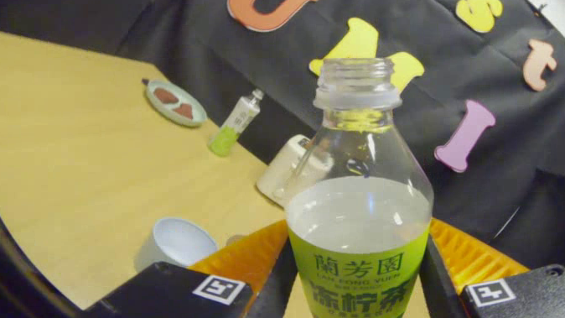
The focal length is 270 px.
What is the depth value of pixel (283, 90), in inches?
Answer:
35.1 in.
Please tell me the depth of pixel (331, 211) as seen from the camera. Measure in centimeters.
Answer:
9.5 cm.
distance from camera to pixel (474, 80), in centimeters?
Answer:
76.9 cm.
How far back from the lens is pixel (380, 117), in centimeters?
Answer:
9.2 cm.
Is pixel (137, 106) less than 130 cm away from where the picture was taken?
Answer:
Yes.
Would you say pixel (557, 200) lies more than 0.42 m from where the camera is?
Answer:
Yes.
